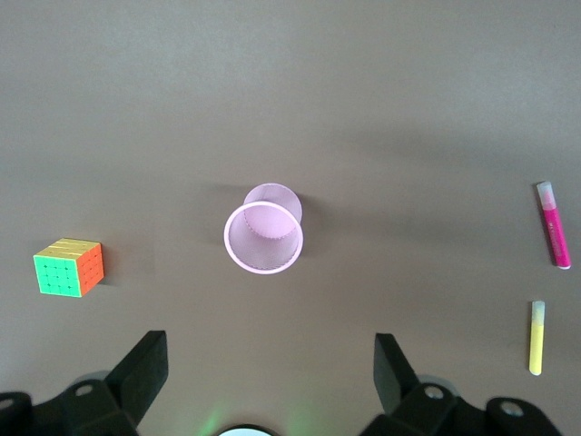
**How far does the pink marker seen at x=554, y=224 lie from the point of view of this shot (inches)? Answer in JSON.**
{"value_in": 18.3}

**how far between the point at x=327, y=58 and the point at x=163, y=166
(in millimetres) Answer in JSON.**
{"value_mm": 252}

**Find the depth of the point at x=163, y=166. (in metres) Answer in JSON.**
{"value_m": 0.474}

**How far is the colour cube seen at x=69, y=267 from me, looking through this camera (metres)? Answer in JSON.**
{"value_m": 0.470}

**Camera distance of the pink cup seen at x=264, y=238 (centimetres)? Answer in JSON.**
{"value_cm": 49.2}

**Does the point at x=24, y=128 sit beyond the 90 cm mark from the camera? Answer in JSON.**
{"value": false}

